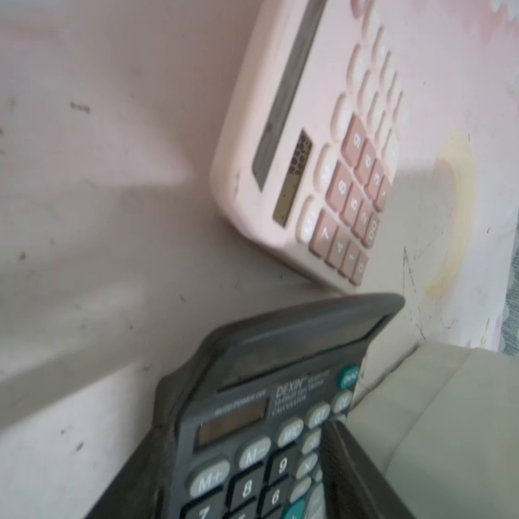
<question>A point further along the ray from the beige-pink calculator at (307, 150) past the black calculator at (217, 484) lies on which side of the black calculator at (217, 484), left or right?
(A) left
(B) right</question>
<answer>A</answer>
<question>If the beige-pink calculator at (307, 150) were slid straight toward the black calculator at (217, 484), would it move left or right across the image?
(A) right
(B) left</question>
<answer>B</answer>
